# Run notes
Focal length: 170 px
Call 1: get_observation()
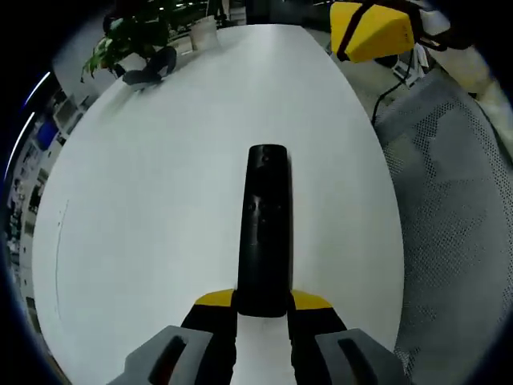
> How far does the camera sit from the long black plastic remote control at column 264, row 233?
12.1 centimetres
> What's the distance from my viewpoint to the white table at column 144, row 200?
15.8 centimetres
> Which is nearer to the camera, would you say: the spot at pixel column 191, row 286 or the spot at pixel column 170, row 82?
The spot at pixel column 191, row 286
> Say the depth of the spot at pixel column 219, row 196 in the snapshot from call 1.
15.6 centimetres
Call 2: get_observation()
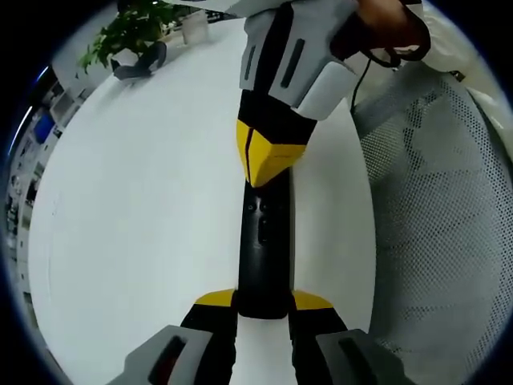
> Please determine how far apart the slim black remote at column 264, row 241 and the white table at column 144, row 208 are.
13.1 centimetres
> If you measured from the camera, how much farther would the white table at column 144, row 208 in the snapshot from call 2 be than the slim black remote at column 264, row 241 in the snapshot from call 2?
2.2 centimetres
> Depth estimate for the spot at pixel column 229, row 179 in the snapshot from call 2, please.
15.7 centimetres
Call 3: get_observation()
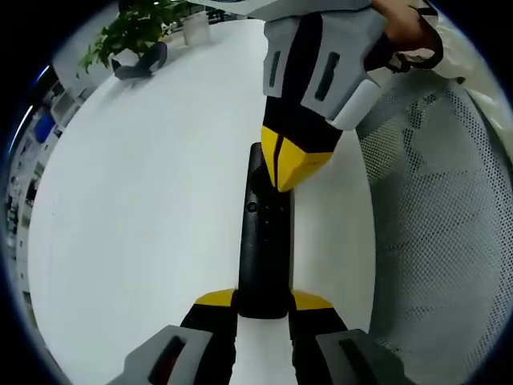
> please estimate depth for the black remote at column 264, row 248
12.5 centimetres
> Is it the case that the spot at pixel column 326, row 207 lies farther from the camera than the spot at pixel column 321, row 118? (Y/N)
Y
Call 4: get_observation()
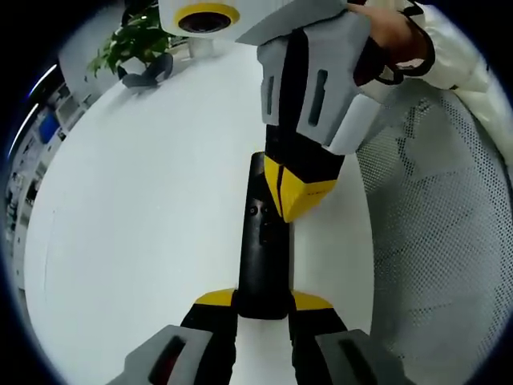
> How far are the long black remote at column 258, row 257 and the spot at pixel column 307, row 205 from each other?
5.6 centimetres
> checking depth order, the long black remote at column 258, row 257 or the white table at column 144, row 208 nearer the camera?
The long black remote
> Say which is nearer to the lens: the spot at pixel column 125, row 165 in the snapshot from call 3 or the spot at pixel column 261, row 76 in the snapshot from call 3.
The spot at pixel column 125, row 165 in the snapshot from call 3
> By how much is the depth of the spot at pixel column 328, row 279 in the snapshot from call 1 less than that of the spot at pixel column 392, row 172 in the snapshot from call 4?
3.4 centimetres
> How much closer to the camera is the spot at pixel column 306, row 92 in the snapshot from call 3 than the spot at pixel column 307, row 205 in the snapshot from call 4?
3.8 centimetres
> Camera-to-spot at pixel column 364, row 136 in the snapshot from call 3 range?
18.6 centimetres
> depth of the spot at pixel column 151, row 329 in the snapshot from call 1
10.6 centimetres
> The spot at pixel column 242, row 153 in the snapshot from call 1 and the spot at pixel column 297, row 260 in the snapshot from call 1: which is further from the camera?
The spot at pixel column 242, row 153 in the snapshot from call 1
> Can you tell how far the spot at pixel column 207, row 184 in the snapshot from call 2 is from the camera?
15.5 centimetres
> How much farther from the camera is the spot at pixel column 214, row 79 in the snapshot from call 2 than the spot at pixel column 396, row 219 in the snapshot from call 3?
7.6 centimetres
